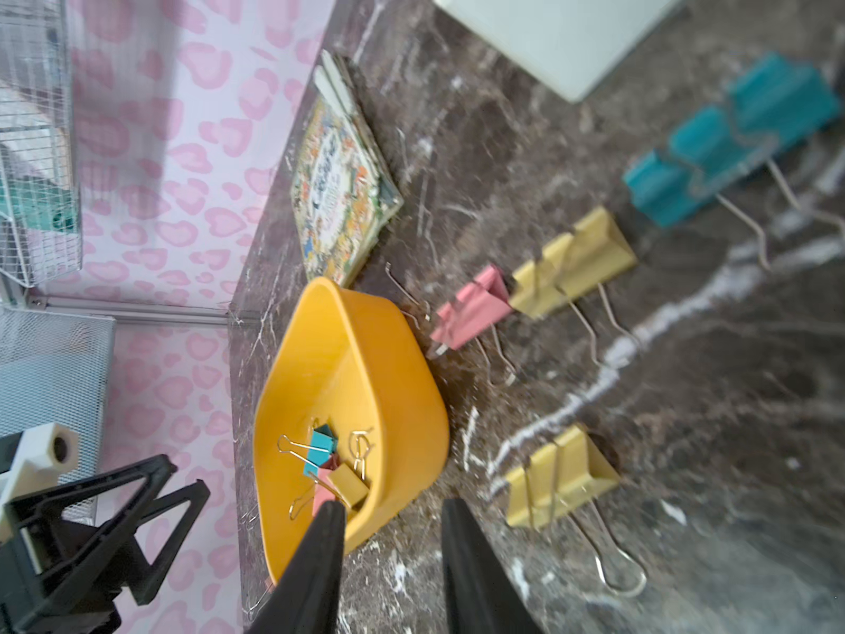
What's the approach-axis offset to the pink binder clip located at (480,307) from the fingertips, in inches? 4.6 inches
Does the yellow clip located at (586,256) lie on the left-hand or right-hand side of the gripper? Right
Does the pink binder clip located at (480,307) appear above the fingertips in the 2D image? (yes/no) Yes
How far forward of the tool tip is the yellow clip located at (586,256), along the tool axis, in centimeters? 8.1 centimeters
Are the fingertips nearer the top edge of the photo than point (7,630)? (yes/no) Yes
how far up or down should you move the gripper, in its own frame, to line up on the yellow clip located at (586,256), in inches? Up: 1.7 inches
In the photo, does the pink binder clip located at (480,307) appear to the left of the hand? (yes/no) No
